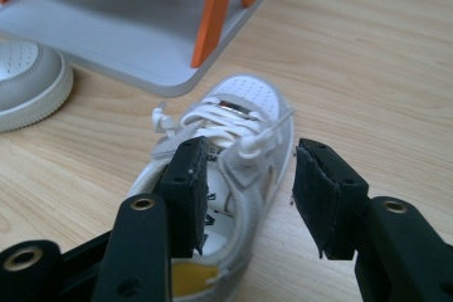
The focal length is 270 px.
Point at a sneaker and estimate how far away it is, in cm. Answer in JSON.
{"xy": [18, 73], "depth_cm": 19.1}
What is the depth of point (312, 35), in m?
0.278
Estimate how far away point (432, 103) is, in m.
0.228
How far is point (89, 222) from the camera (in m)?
0.171
